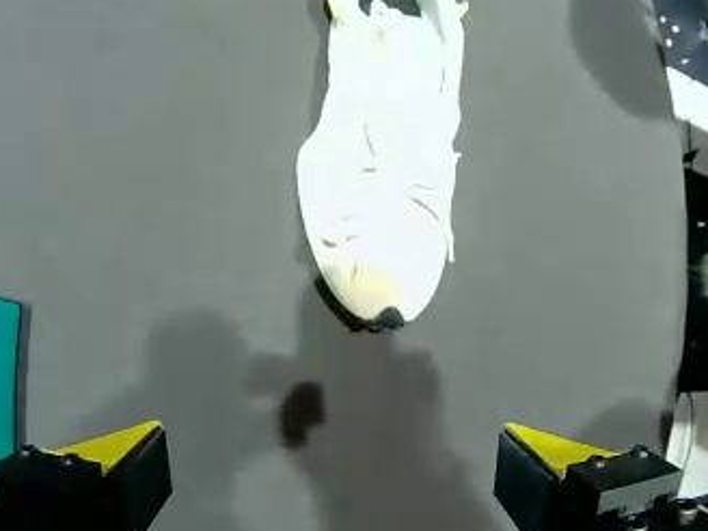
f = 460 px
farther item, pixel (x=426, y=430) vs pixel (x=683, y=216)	pixel (x=683, y=216)
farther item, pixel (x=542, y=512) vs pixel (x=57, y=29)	pixel (x=57, y=29)
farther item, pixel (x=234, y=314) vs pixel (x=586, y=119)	pixel (x=586, y=119)
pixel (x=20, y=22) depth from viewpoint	32.6 cm
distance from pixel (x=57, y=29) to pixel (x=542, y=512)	50.0 cm
